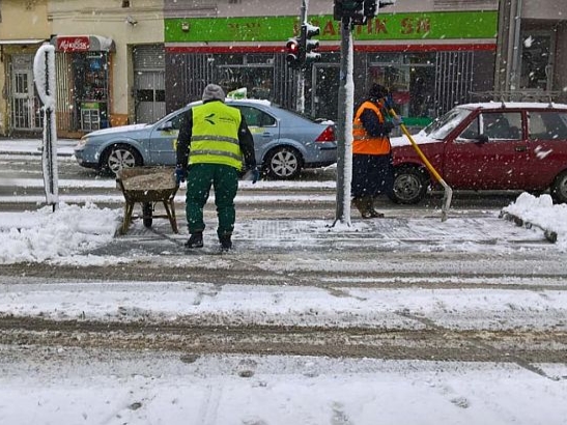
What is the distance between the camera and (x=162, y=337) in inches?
187

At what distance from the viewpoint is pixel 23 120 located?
84.5 feet

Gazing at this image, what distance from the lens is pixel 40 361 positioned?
437 centimetres

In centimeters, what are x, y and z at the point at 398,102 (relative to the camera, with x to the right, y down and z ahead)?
(384, -369, 2208)

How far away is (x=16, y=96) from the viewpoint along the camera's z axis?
2569cm

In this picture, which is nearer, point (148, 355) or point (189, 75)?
point (148, 355)

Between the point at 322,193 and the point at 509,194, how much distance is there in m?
3.54

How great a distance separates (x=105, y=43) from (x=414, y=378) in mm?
21969

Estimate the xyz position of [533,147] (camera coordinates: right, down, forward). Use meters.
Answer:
(4.06, -1.05, 10.71)

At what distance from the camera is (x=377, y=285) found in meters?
6.09

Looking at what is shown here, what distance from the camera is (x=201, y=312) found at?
208 inches

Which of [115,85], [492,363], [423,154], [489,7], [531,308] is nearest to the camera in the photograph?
[492,363]

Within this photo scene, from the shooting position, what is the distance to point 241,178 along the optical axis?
13331mm

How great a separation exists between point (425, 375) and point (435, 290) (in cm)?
190

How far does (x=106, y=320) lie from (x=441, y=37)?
18377 millimetres

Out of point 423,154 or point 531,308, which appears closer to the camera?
point 531,308

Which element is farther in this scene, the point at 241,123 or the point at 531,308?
the point at 241,123

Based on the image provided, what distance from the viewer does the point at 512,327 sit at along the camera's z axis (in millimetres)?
4999

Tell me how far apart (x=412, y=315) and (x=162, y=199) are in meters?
3.76

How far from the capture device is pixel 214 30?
905 inches

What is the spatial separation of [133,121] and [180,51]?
3.24m

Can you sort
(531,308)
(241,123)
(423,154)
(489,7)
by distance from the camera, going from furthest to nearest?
(489,7)
(423,154)
(241,123)
(531,308)

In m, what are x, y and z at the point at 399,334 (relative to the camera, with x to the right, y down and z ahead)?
(0.85, 0.89, 4.84)
